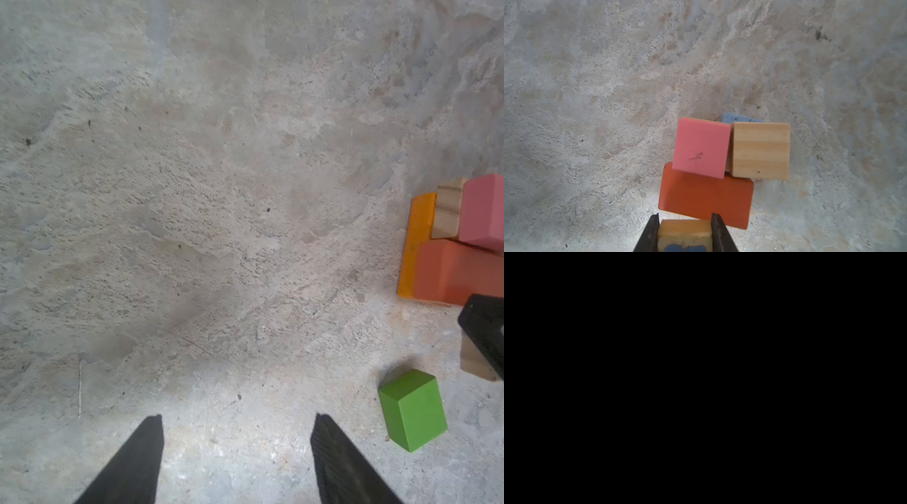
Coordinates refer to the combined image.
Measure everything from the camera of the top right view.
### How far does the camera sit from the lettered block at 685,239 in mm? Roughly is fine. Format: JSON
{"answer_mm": 75}

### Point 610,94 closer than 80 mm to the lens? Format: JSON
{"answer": false}

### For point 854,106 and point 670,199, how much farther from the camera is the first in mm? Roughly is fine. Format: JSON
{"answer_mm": 37}

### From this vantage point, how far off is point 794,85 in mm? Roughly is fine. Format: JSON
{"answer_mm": 141}

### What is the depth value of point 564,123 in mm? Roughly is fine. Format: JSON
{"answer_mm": 135}

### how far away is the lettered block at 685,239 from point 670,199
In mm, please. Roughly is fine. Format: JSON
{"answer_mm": 32}

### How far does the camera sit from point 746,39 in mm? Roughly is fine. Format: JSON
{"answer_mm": 142}

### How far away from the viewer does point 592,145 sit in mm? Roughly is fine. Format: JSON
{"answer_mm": 135}

